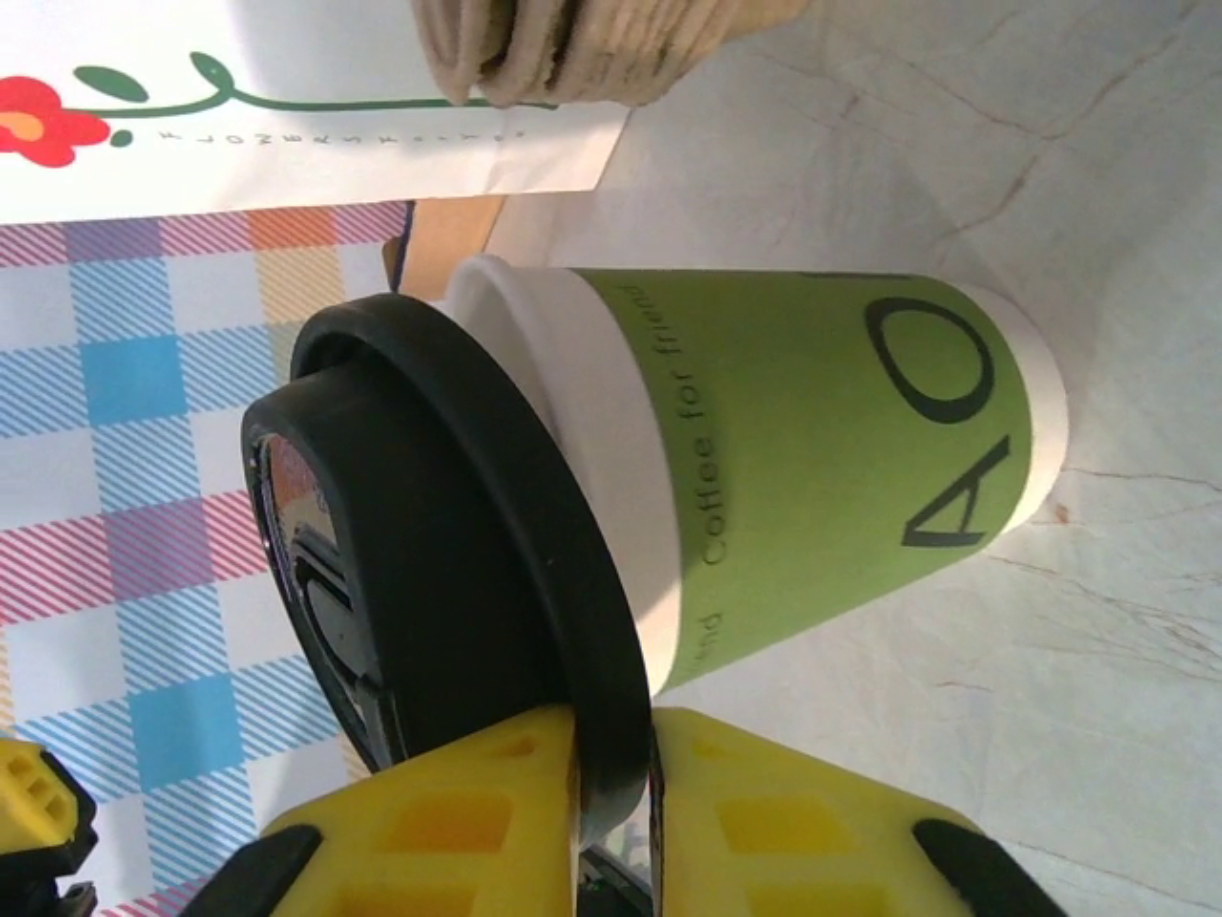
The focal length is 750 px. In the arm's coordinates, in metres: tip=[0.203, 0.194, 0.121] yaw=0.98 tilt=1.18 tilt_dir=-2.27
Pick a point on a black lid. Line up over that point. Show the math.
Black lid: pixel (447, 577)
Spot straight below the gripper: (614, 744)
Offset right in the picture ≈ -0.011 m
Offset up in the picture ≈ 0.022 m
Picture right, in the arm's axes = (cos(yaw), sin(yaw)) = (cos(0.98), sin(0.98)) = (0.557, 0.830)
Picture up, in the arm's axes = (-sin(yaw), cos(yaw)) = (-0.830, 0.557)
Move = offset right × picture right + offset up × picture up = -0.011 × (0.557, 0.830) + 0.022 × (-0.830, 0.557) = (-0.024, 0.003) m
Target = tip + move = (0.203, 0.194) + (-0.024, 0.003) = (0.179, 0.197) m
Distance to move = √((-0.024)² + 0.003²) = 0.024 m
Lined up already (within 0.02 m)? 0.024 ≥ 0.02, so no
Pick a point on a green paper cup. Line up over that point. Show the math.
Green paper cup: pixel (791, 444)
Spot straight below the gripper: (614, 744)
Offset right in the picture ≈ -0.021 m (as if seen from straight overhead; perspective puts the point's pixel right of the landing spot)
Offset up in the picture ≈ 0.027 m
Picture right, in the arm's axes = (cos(yaw), sin(yaw)) = (cos(0.98), sin(0.98)) = (0.557, 0.830)
Picture up, in the arm's axes = (-sin(yaw), cos(yaw)) = (-0.830, 0.557)
Move = offset right × picture right + offset up × picture up = -0.021 × (0.557, 0.830) + 0.027 × (-0.830, 0.557) = (-0.034, -0.002) m
Target = tip + move = (0.203, 0.194) + (-0.034, -0.002) = (0.169, 0.192) m
Distance to move = √((-0.034)² + (-0.002)²) = 0.034 m
Lined up already (within 0.02 m)? 0.034 ≥ 0.02, so no
